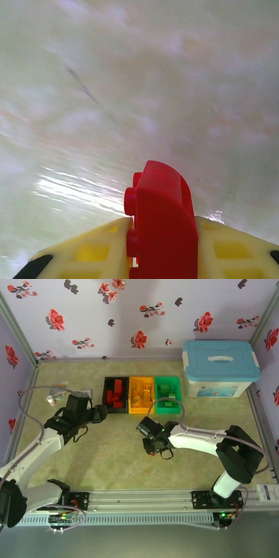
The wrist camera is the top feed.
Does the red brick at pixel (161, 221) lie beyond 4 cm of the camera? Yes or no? Yes.
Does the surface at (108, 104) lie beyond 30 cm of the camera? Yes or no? No.
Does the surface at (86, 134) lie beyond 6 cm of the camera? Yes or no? Yes.
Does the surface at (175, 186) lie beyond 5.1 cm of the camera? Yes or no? Yes.
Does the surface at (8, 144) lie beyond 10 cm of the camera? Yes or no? Yes.
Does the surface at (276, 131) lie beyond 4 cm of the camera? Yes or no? Yes.
